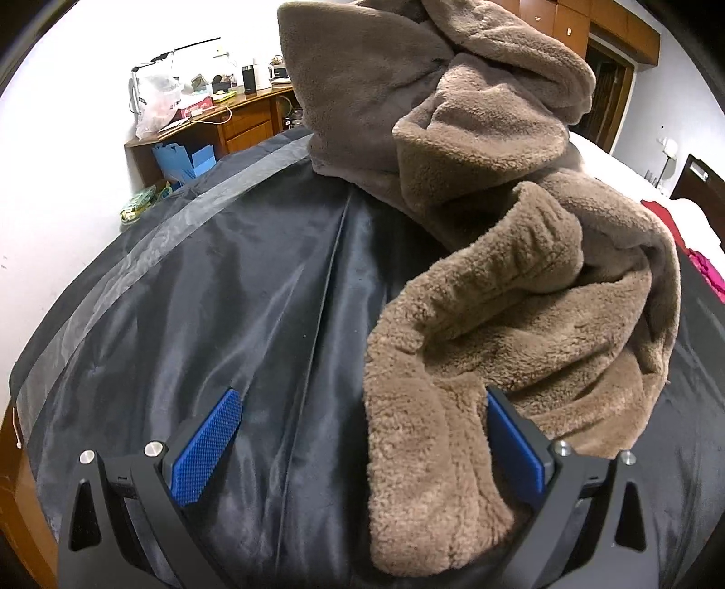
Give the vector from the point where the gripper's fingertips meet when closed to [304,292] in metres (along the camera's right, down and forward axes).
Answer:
(-0.028, -0.043, 0.015)

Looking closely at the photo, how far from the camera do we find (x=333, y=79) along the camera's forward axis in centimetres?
15.5

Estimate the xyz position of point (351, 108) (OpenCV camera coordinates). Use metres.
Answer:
(-0.004, -0.150, 0.170)

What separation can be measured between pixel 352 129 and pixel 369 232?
0.286 ft

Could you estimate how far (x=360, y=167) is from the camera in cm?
20.1

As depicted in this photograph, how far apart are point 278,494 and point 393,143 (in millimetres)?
222

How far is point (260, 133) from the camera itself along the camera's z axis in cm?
126.6

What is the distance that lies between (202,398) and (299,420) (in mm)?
48

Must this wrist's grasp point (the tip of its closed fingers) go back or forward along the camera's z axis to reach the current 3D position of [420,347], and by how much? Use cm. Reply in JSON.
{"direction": "back", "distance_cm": 3.8}

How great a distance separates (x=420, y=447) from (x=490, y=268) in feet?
0.227

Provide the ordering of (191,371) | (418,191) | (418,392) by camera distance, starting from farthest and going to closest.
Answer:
(418,191) > (191,371) > (418,392)

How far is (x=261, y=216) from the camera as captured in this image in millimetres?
187

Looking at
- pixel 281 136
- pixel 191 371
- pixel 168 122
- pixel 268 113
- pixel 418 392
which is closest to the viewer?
pixel 418 392

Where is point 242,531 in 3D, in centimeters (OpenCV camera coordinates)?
(-4.5, 8.8, 7.5)

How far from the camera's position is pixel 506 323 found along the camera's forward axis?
11.1 cm

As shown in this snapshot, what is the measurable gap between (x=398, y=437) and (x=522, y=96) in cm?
19.9

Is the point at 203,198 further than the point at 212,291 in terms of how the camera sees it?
Yes

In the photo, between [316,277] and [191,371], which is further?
[316,277]

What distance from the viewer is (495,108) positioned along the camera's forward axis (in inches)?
4.52

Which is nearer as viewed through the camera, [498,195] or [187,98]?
[498,195]

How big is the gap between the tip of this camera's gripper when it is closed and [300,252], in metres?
0.083

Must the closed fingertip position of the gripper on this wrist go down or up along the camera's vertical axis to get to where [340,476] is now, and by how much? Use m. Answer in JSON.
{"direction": "down", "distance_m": 0.030}

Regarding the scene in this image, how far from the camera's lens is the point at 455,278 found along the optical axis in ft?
0.311

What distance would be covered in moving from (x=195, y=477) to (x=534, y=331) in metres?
0.145

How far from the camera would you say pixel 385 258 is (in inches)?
6.38

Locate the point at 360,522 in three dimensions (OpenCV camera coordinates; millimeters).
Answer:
(1, 82, 81)

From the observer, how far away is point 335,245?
166mm
